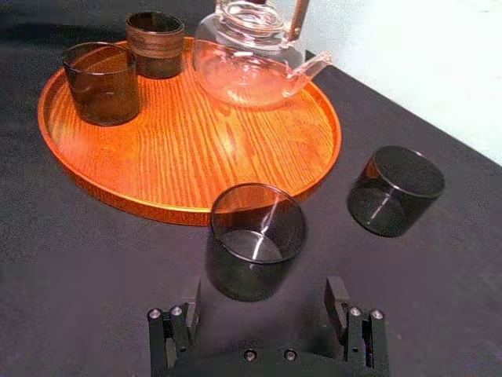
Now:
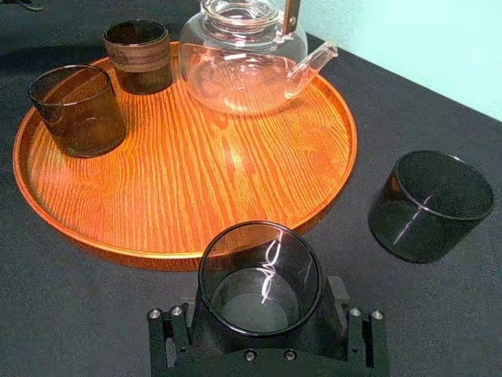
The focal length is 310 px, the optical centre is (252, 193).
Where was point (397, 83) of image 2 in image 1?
[375, 98]
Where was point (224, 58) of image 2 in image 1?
[234, 54]
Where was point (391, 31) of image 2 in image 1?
[373, 53]
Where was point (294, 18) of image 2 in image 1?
[298, 29]
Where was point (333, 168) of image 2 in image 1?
[320, 157]
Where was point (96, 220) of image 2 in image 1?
[115, 177]
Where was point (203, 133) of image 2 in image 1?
[209, 118]
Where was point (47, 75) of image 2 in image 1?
[77, 47]
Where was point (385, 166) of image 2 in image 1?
[362, 161]
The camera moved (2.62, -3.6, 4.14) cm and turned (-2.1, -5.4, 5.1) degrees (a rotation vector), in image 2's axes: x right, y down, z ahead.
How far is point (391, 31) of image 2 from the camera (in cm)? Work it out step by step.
Same point in image 1: (373, 53)
Lens distortion: small
Without the rotation = (373, 53) rotated by (2.1, 5.4, -5.1) degrees = (396, 21)
Parallax in y = 21 - 31 = -10 px
Pixels from centre = 21 - 193 = -172 px
Depth = (focal length * move down - pixels from centre * move ahead) / parallax = (310 * (-3.6) - (-172) * 4.14) / (-10) = (-1116 - (-712.08)) / (-10) = -403.92 / (-10) = 40.4 cm
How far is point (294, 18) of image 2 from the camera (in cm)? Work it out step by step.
Same point in image 1: (298, 29)
Lens distortion: small
Without the rotation = (298, 29) rotated by (2.1, 5.4, -5.1) degrees = (314, 6)
Parallax in x = 314 - 294 = 20 px
Pixels from centre = 314 - 252 = 62 px
Depth = (focal length * move right - pixels from centre * move ahead) / parallax = (310 * 2.62 - 62 * 4.14) / 20 = (812.2 - 256.68) / 20 = 555.52 / 20 = 27.8 cm
